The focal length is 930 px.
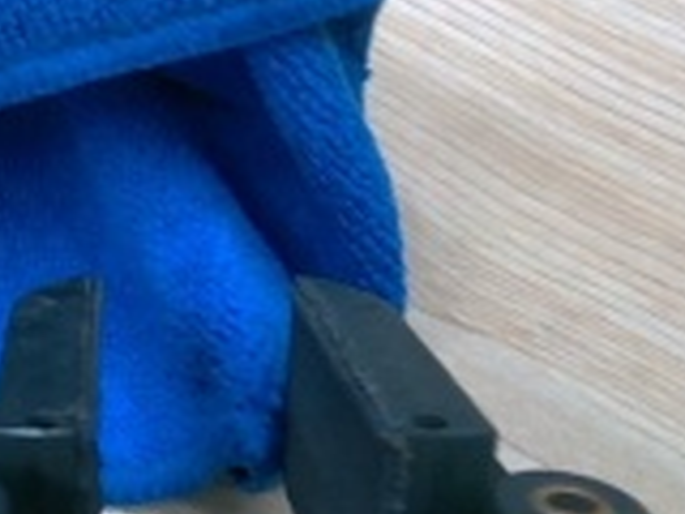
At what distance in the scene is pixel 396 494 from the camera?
74 millimetres

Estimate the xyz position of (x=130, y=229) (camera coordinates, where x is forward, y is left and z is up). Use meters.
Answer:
(0.116, 0.027, 0.004)

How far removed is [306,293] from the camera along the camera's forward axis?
0.321 ft

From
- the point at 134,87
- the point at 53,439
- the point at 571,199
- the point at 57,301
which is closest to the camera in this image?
the point at 53,439

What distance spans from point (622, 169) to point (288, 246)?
7.0 cm

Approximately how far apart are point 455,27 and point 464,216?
4.2 cm

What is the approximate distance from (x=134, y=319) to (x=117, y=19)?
4.0cm

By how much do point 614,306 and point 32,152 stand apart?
8.9cm

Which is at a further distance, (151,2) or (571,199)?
(571,199)

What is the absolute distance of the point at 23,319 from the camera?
0.282ft

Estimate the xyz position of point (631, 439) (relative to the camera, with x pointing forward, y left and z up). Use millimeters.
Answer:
(140, -38, -25)

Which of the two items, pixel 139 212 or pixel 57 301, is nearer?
pixel 57 301

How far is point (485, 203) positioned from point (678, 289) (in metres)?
0.030

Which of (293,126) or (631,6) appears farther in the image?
(631,6)

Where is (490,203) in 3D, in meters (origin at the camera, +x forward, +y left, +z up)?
(0.160, -0.022, 0.008)

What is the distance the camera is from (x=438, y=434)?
74mm

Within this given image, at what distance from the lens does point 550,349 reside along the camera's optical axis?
0.147 meters

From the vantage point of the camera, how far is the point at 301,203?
0.364 ft

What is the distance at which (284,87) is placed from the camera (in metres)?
0.100

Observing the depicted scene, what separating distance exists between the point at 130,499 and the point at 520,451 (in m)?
0.055

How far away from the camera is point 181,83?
0.131 metres

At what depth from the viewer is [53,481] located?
6.9 centimetres

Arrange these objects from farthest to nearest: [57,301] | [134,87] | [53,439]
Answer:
[134,87], [57,301], [53,439]
